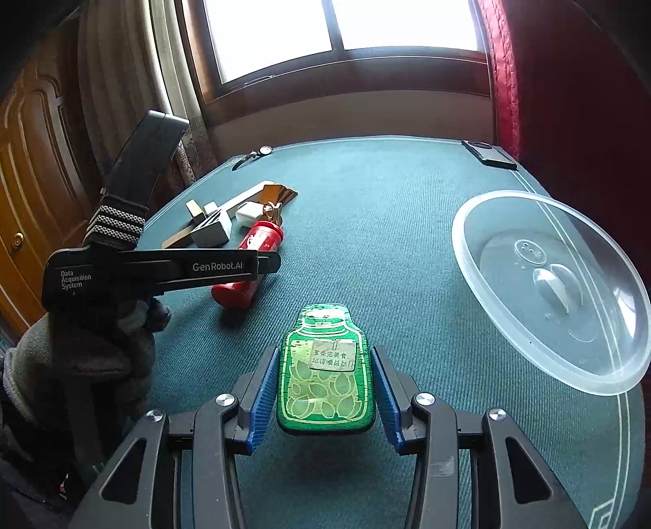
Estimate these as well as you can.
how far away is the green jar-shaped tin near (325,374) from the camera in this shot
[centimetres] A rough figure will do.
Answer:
Approximately 10 cm.
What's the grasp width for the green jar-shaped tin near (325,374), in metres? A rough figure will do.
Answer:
Approximately 0.04 m.
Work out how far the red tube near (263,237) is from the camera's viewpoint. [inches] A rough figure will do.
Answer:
Approximately 9 in.
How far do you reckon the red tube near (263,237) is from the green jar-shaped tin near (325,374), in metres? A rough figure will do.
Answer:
Approximately 0.16 m.
